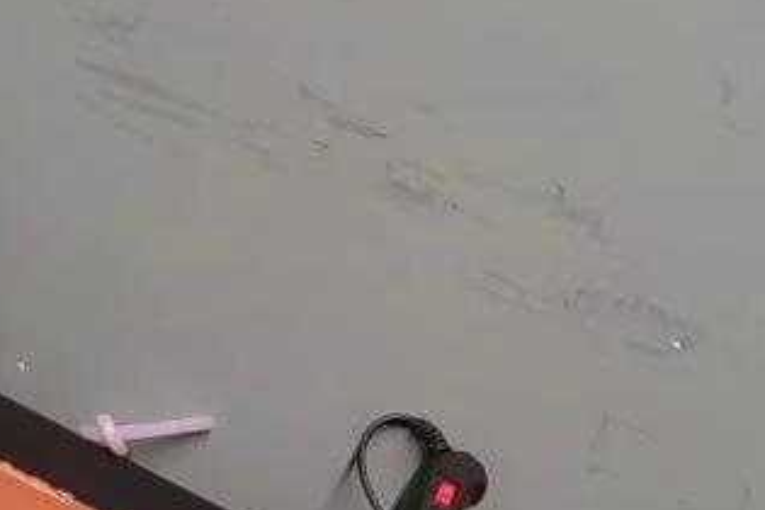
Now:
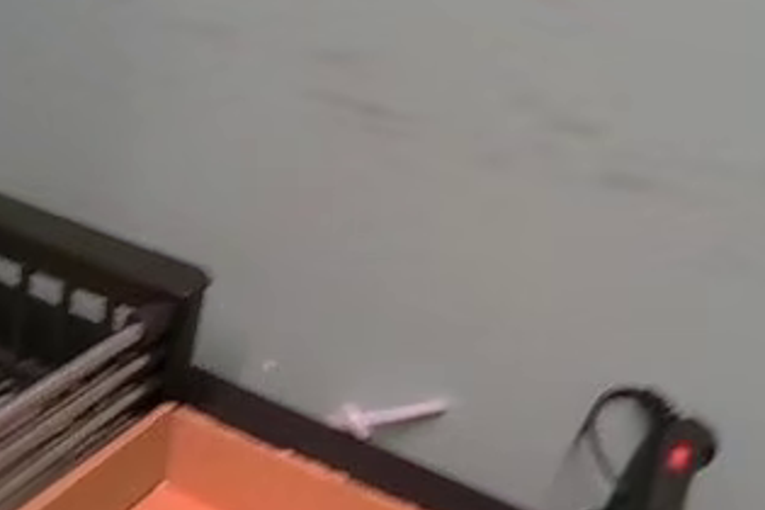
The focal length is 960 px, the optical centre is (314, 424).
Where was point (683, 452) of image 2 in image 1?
[449, 489]
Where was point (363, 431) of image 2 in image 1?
[120, 446]
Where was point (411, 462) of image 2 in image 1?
[173, 484]
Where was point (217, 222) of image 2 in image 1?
out of view
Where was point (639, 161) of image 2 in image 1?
[422, 175]
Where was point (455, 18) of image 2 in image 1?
out of view
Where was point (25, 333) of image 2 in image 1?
out of view
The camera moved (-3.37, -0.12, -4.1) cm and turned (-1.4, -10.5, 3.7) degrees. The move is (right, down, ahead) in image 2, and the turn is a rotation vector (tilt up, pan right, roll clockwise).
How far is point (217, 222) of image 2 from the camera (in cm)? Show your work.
Same point in image 1: out of view, so can't triangulate
Estimated depth ≈ 50.0 cm
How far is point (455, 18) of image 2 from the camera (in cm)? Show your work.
Same point in image 1: out of view, so can't triangulate
Estimated depth ≈ 40.8 cm
